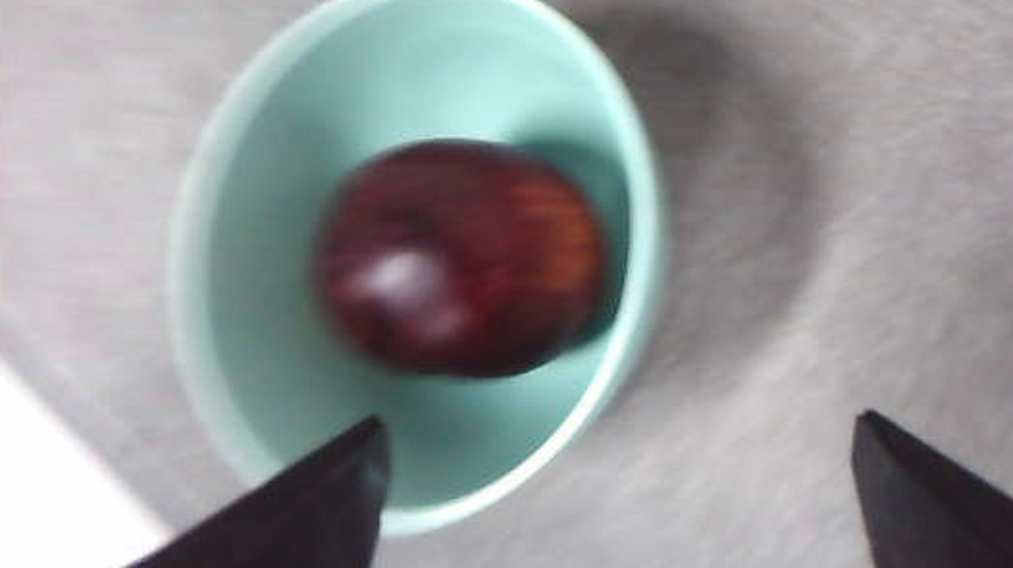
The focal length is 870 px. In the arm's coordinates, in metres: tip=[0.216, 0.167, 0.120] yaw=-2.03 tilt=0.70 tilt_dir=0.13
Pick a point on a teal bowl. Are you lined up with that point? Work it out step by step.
Teal bowl: pixel (407, 58)
Spot straight below the gripper: (787, 431)
Offset right in the picture ≈ -0.083 m
Offset up in the picture ≈ 0.091 m
Picture right, in the arm's axes = (cos(yaw), sin(yaw)) = (cos(-2.03), sin(-2.03)) = (-0.443, -0.896)
Picture up, in the arm's axes = (-sin(yaw), cos(yaw)) = (0.896, -0.443)
Move = offset right × picture right + offset up × picture up = -0.083 × (-0.443, -0.896) + 0.091 × (0.896, -0.443) = (0.118, 0.034) m
Target = tip + move = (0.216, 0.167) + (0.118, 0.034) = (0.334, 0.201) m
Length of the move = √(0.118² + 0.034²) = 0.123 m
Lined up (within 0.02 m)? 0.123 ≥ 0.02, so no
